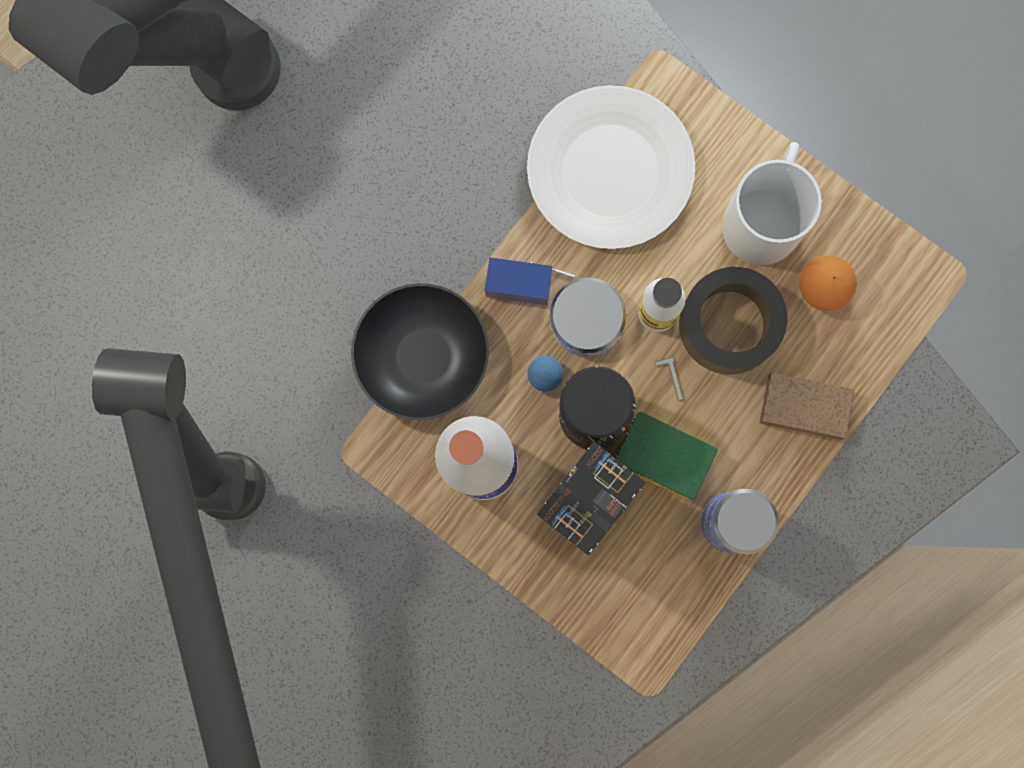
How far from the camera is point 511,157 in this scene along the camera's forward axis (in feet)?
4.758

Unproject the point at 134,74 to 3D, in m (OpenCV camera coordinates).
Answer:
(-0.443, -0.364, 1.478)

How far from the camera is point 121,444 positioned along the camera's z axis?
4.676ft

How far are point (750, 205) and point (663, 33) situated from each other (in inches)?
8.98

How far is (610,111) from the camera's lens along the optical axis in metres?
1.442

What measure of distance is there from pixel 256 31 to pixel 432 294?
33.9 centimetres

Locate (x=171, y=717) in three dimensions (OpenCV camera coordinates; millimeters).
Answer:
(-375, 368, 1387)

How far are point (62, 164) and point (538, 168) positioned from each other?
55.6 centimetres

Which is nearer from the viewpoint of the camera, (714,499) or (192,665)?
(192,665)

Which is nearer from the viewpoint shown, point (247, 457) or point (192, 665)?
point (192, 665)

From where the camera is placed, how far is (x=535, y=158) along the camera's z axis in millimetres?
1430

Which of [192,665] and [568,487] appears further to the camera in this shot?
[568,487]

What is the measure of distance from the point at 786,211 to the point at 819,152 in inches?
36.23

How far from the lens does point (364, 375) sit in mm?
1395

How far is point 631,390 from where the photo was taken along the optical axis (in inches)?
49.63

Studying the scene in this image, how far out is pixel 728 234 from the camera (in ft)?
4.590

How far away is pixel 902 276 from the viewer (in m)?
1.417

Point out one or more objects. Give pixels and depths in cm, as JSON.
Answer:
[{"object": "hex key", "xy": [673, 375], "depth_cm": 140.6}, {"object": "jar", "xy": [596, 407], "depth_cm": 125.8}]
